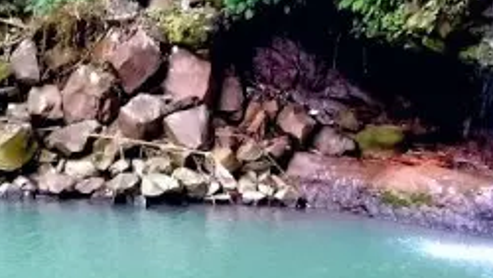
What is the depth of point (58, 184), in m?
10.406
